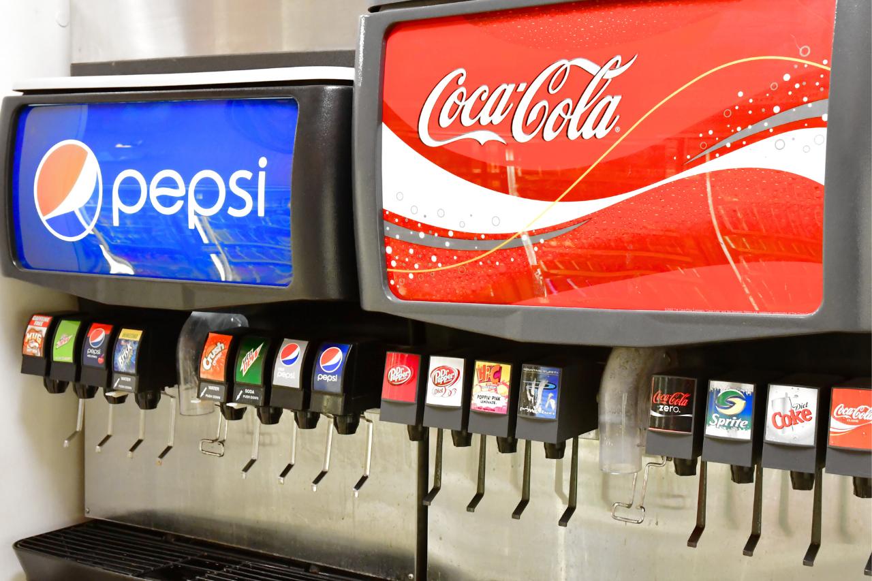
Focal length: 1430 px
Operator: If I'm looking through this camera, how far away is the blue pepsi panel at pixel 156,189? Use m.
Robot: 2.13 m
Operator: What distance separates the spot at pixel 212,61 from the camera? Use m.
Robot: 2.36 m
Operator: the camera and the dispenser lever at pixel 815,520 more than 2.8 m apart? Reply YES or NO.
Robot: NO
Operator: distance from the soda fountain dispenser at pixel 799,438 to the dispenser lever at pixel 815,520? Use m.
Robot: 0.22 m
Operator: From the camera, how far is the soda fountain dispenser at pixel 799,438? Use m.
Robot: 1.75 m
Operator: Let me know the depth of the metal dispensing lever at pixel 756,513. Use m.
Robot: 1.97 m
